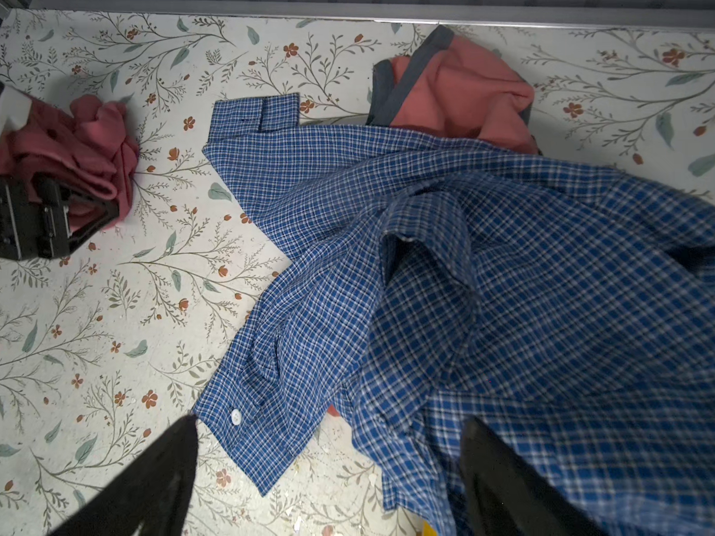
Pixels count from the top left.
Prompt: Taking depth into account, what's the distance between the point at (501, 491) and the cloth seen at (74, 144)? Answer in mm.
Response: 412 millimeters or so.

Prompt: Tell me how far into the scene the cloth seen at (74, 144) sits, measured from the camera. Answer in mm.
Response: Maybe 275 millimeters.

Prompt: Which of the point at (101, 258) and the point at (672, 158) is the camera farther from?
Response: It would be the point at (101, 258).

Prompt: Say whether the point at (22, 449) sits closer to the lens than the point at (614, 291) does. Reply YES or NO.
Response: NO

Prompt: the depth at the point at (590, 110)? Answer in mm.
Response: I'd say 293 millimeters.

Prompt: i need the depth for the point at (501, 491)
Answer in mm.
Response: Maybe 83 millimeters.

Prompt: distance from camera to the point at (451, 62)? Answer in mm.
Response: The camera is 265 millimeters from the point at (451, 62).

